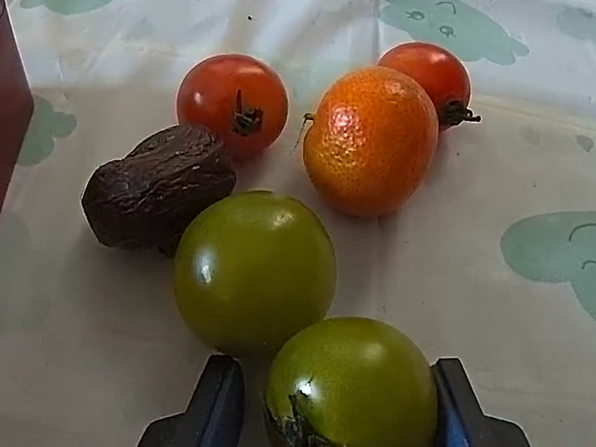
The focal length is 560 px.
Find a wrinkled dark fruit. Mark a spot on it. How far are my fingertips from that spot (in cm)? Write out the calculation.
Where the fingertips would meet: pixel (334, 376), depth ≈ 13.1 cm
Wrinkled dark fruit: pixel (139, 200), depth ≈ 12.4 cm
Ahead = object depth - fingertip depth = 12.4 - 13.1 = -0.7 cm
Right of the fingertips ≈ -4.5 cm
Down from the fingertips ≈ -4.2 cm
Total distance = √(ahead² + right² + down²) = √((-0.7)² + (-4.5)² + (-4.2)²) = 6.2 cm
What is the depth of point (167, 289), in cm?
14.0
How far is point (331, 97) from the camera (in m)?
0.144
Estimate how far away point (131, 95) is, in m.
0.179
